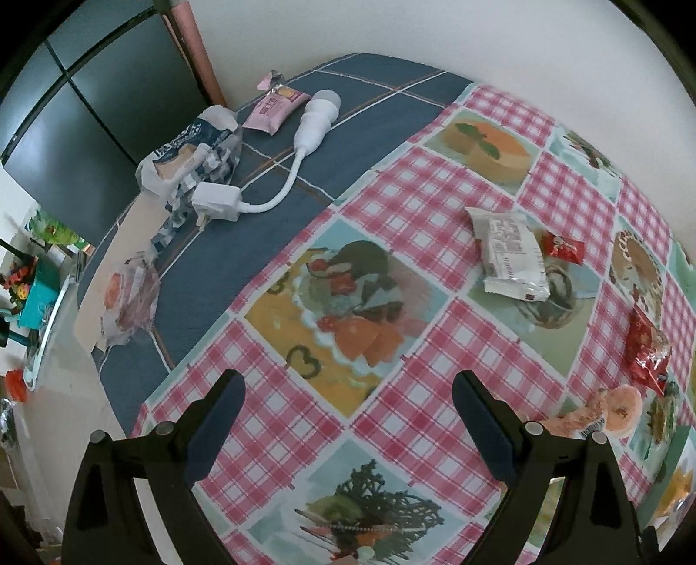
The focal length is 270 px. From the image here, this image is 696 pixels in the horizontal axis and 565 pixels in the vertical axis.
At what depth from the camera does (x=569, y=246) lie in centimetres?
17.2

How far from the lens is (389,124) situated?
0.271 m

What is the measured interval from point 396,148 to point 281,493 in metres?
0.336

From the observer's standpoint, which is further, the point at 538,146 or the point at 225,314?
the point at 538,146

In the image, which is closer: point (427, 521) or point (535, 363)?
point (427, 521)

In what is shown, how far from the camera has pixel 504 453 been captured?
6.2 cm

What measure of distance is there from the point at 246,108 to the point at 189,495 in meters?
0.490

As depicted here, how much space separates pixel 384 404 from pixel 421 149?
0.252 meters

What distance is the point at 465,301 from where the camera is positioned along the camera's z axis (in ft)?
0.618

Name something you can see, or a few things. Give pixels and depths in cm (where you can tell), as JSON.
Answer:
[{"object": "dark cabinet door", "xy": [79, 131]}, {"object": "white packet", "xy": [514, 257], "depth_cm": 17.4}]

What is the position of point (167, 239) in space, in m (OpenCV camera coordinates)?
(-0.203, -0.067, 0.249)

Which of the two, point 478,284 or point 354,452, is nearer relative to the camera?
point 354,452

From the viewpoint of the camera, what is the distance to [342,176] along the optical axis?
0.246 m

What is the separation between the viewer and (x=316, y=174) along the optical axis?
25.1 centimetres

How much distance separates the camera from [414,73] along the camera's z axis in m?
0.327

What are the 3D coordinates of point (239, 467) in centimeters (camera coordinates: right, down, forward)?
(-8.1, 12.7, 16.1)

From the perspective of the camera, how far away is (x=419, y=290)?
0.196 meters

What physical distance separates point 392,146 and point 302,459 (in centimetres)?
30.5
